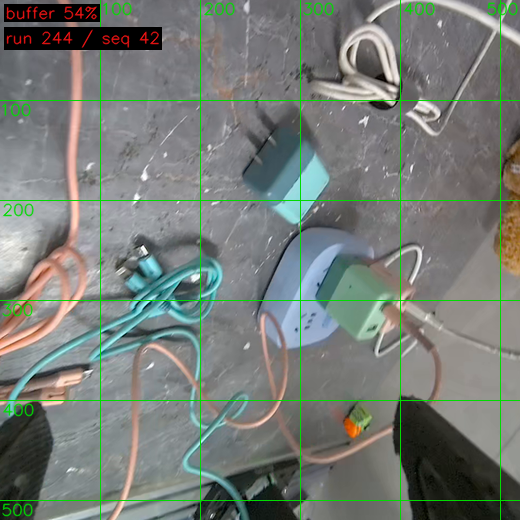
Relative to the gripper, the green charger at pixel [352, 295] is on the right.
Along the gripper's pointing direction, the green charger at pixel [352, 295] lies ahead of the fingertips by 5.8 in.
